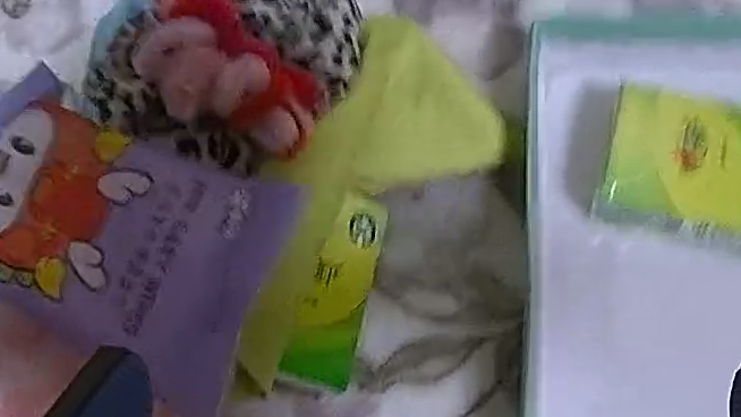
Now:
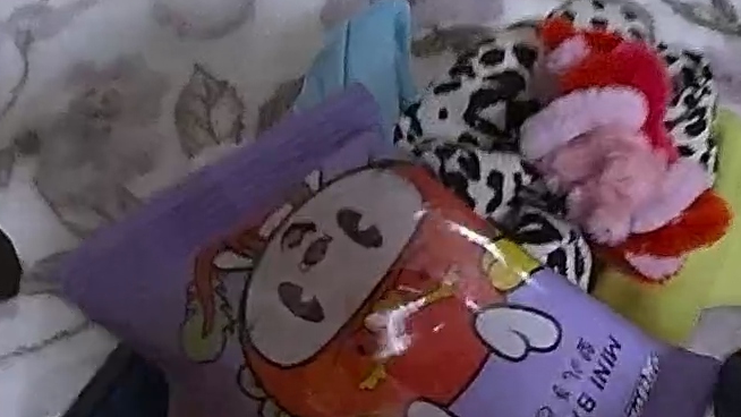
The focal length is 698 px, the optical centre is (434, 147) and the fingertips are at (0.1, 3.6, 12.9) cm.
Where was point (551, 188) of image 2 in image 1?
[157, 96]
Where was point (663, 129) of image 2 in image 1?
[245, 37]
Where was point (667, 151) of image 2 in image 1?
[236, 51]
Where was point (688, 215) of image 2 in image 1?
[251, 97]
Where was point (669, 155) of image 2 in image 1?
[234, 54]
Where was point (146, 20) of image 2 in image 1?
[5, 49]
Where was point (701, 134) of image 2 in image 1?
[329, 37]
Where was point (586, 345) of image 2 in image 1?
[175, 187]
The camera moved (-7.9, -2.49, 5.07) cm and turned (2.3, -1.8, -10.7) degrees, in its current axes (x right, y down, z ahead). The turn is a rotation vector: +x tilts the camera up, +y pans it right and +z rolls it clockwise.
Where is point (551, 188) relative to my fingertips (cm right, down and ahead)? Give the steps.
Same point in image 1: (157, 96)
Lens distortion: large, but it has little effect on this depth
With the camera's turn undone = (157, 96) rotated by (-2.3, 1.8, 10.7) degrees = (194, 77)
Shift in x = 194 - 551 = -357 px
Pixels from centre = 194 - 434 = -240 px
Depth = (focal length · move right - pixels from centre · move ahead) / shift = (698 · (-7.9) - (-240) · 5.07) / (-357) = (-5514.2 - (-1216.8)) / (-357) = -4297.4 / (-357) = 12.0 cm
Right of the camera = (x - centre x) · depth / focal length = (551 - 434) · 12.0 / 698 = 2.0 cm
Down from the camera = (y - centre y) · depth / focal length = (188 - 147) · 12.0 / 698 = 0.7 cm
Offset = (right, down, depth) - fingertips = (2.0, 0.7, 12.0) - (0.1, 3.6, 12.9) = (1.9, -2.9, -0.9) cm
Would the fingertips close on that exact spot? no
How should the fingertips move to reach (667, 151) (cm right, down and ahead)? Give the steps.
Same point in image 1: (236, 51)
Lens distortion: small
With the camera's turn undone = (236, 51) rotated by (-2.3, 1.8, 10.7) degrees = (279, 47)
Shift in x = 279 - 667 = -388 px
Pixels from centre = 279 - 434 = -155 px
Depth = (focal length · move right - pixels from centre · move ahead) / shift = (698 · (-7.9) - (-155) · 5.07) / (-388) = (-5514.2 - (-785.85)) / (-388) = -4728.35 / (-388) = 12.2 cm
Right of the camera = (x - centre x) · depth / focal length = (667 - 434) · 12.2 / 698 = 4.1 cm
Down from the camera = (y - centre y) · depth / focal length = (151 - 147) · 12.2 / 698 = 0.1 cm
Offset = (right, down, depth) - fingertips = (4.1, 0.1, 12.2) - (0.1, 3.6, 12.9) = (4.0, -3.5, -0.7) cm
Would the fingertips close on that exact spot? no
